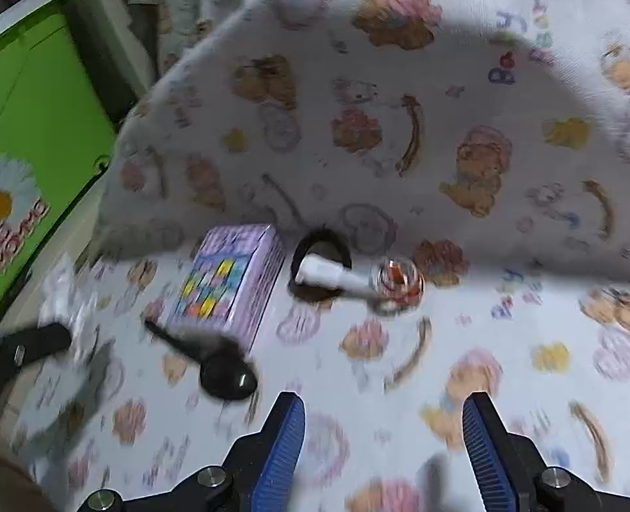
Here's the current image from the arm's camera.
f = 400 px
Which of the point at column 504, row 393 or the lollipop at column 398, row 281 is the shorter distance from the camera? The point at column 504, row 393.
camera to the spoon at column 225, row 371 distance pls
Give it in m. About 0.205 m.
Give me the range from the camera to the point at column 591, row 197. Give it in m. About 0.140 m.
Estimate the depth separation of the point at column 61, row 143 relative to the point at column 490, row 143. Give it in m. About 0.260 m.
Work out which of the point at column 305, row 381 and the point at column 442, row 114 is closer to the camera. The point at column 442, row 114.
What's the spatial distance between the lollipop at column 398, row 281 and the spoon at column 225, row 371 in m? About 0.105 m.
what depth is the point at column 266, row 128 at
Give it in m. About 0.196 m.
